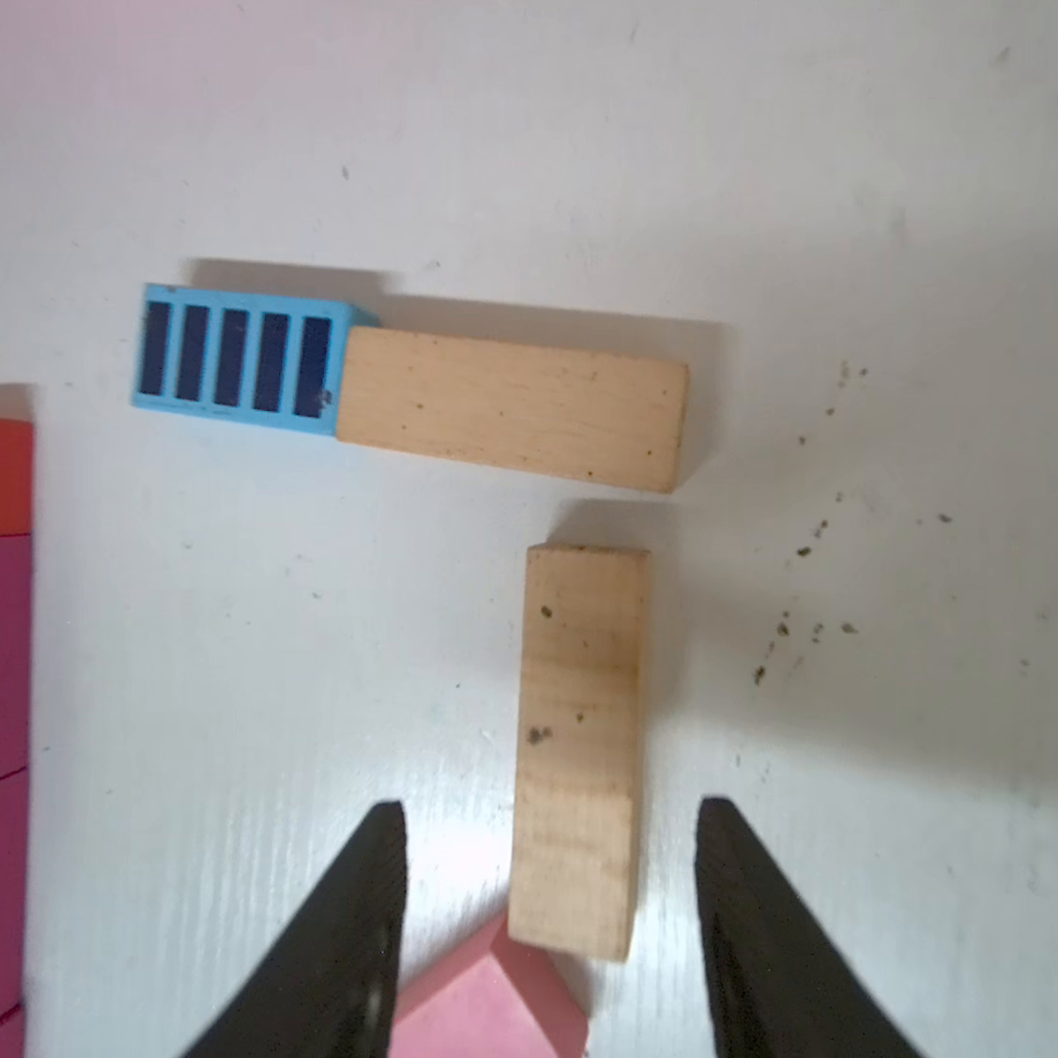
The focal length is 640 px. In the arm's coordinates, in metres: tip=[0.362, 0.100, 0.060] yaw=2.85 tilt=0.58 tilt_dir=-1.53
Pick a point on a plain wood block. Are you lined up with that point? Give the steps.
Plain wood block: at (581, 712)
Spot straight below the gripper: (579, 766)
Gap right in the picture ≈ 0.001 m
Gap up in the picture ≈ 0.010 m
Picture right, in the arm's axes = (cos(yaw), sin(yaw)) = (cos(2.85), sin(2.85)) = (-0.958, 0.287)
Picture up, in the arm's axes = (-sin(yaw), cos(yaw)) = (-0.287, -0.958)
Move = gap right · picture right + gap up · picture up = 0.001 · (-0.958, 0.287) + 0.010 · (-0.287, -0.958) = (-0.004, -0.009) m
Goal = tip + move = (0.362, 0.100) + (-0.004, -0.009) = (0.358, 0.091) m
Length of the move = √((-0.004)² + (-0.009)²) = 0.010 m
Lined up (within 0.02 m)? 0.010 < 0.02, so yes
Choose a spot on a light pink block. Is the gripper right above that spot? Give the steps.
Light pink block: at (491, 1003)
Spot straight below the gripper: (579, 766)
Gap right in the picture ≈ -0.020 m
Gap up in the picture ≈ -0.050 m
Picture right, in the arm's axes = (cos(yaw), sin(yaw)) = (cos(2.85), sin(2.85)) = (-0.958, 0.287)
Picture up, in the arm's axes = (-sin(yaw), cos(yaw)) = (-0.287, -0.958)
Move = gap right · picture right + gap up · picture up = -0.020 · (-0.958, 0.287) + (-0.050) · (-0.287, -0.958) = (0.034, 0.042) m
Goal = tip + move = (0.362, 0.100) + (0.034, 0.042) = (0.396, 0.142) m
Length of the move = √(0.034² + 0.042²) = 0.054 m
Lined up (within 0.02 m)? 0.054 ≥ 0.02, so no
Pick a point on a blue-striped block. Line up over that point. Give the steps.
Blue-striped block: at (238, 356)
Spot straight below the gripper: (579, 766)
Gap right in the picture ≈ -0.079 m
Gap up in the picture ≈ 0.081 m
Picture right, in the arm's axes = (cos(yaw), sin(yaw)) = (cos(2.85), sin(2.85)) = (-0.958, 0.287)
Picture up, in the arm's axes = (-sin(yaw), cos(yaw)) = (-0.287, -0.958)
Move = gap right · picture right + gap up · picture up = -0.079 · (-0.958, 0.287) + 0.081 · (-0.287, -0.958) = (0.052, -0.100) m
Goal = tip + move = (0.362, 0.100) + (0.052, -0.100) = (0.414, 0.000) m
Length of the move = √(0.052² + (-0.100)²) = 0.113 m
Lined up before the move (within 0.02 m)? 0.113 ≥ 0.02, so no
